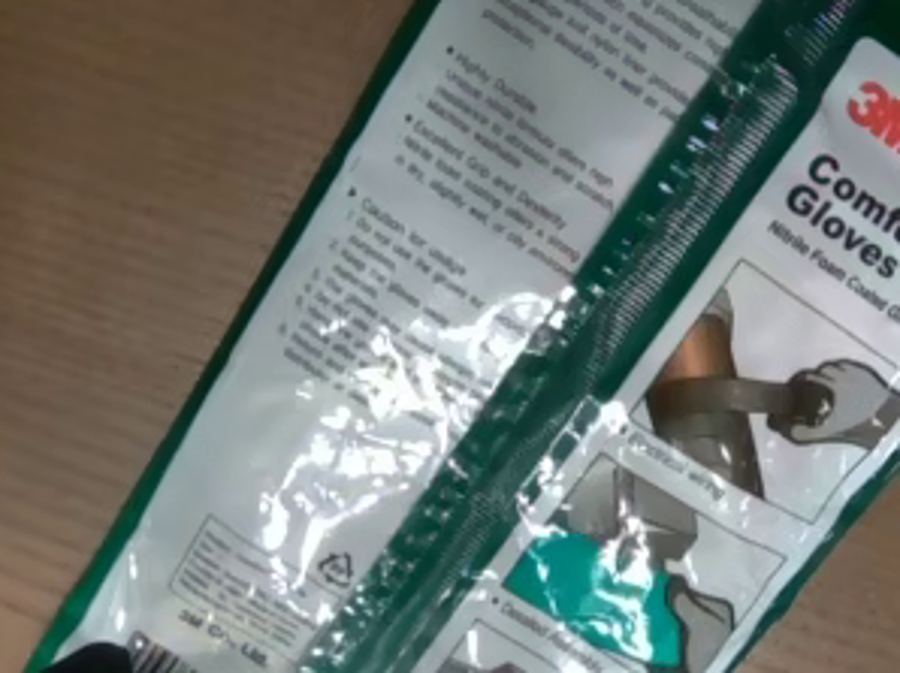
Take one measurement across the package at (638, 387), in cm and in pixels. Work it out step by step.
Actual span ~ 13.1 cm
Endpoints: (346, 134), (827, 551)
Apparent span = sqrt((827 - 346)**2 + (551 - 134)**2) = 637 px
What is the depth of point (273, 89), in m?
0.197
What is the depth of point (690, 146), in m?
0.183
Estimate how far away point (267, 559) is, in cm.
21.4
